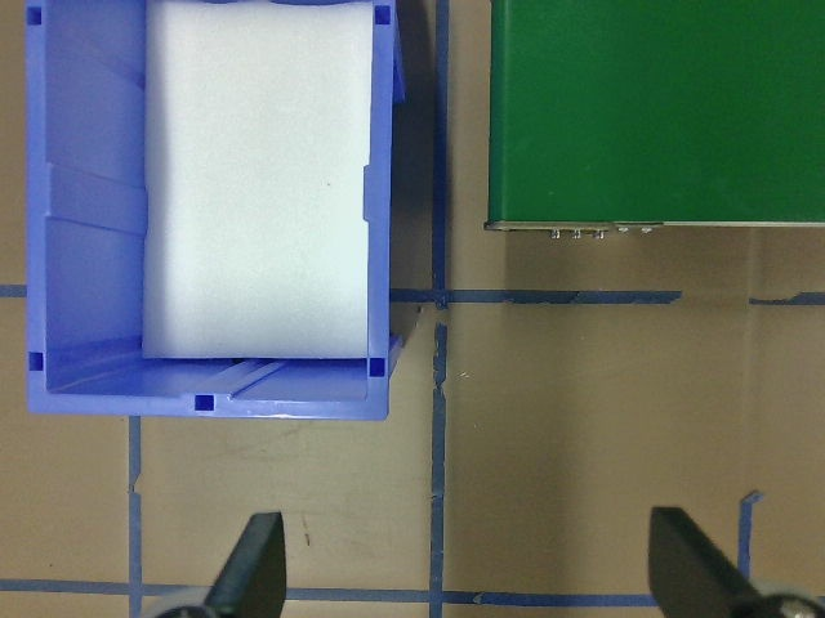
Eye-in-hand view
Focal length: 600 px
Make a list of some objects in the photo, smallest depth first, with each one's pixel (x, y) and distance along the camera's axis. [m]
- blue plastic bin: [87, 58], 0.361 m
- green metal box: [606, 113], 0.379 m
- white foam sheet: [258, 131], 0.423 m

